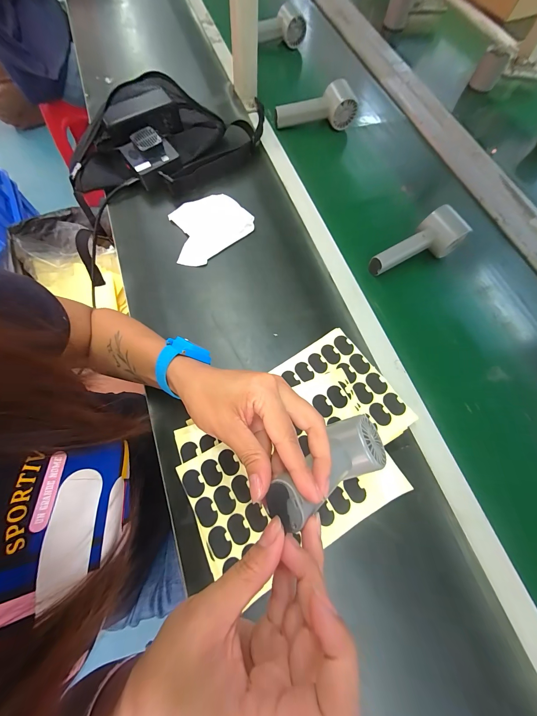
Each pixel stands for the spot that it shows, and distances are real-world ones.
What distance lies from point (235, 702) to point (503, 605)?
320 millimetres

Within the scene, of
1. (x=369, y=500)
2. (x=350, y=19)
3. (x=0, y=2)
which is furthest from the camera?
(x=0, y=2)

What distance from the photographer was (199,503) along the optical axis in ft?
0.932

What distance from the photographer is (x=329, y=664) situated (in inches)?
4.16

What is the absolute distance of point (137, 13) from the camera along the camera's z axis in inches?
28.36

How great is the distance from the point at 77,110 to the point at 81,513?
1652mm

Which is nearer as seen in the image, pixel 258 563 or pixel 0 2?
pixel 258 563

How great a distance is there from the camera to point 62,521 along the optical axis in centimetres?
18.8

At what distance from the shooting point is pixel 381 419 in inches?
12.86

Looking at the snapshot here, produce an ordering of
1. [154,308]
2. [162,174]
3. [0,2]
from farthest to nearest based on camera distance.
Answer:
1. [0,2]
2. [162,174]
3. [154,308]

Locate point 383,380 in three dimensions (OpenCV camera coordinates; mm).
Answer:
(147, 28, 338)

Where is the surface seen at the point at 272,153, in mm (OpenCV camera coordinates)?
(8, -384, 494)

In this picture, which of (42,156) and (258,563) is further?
(42,156)

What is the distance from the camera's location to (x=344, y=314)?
0.381 meters

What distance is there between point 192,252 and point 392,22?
93.7cm

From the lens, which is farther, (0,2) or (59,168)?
(59,168)

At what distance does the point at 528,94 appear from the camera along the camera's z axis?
24.56 inches

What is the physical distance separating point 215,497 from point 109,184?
1.740 feet

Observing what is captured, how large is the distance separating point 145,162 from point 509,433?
2.297 feet

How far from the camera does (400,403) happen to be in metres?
0.328

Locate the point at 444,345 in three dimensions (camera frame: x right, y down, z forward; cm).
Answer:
(27.1, -1.9, 40.6)

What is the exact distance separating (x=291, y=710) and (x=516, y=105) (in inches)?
44.20

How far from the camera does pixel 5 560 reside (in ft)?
0.530
